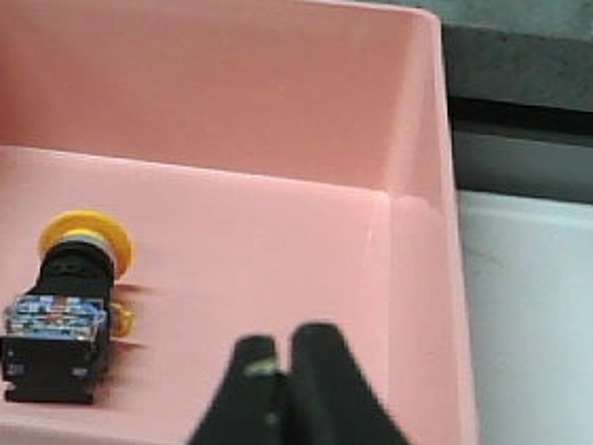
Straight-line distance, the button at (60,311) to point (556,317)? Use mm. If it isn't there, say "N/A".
219 mm
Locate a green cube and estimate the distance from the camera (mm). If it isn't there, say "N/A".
N/A
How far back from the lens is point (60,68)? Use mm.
525 mm
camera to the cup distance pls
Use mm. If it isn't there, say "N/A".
N/A
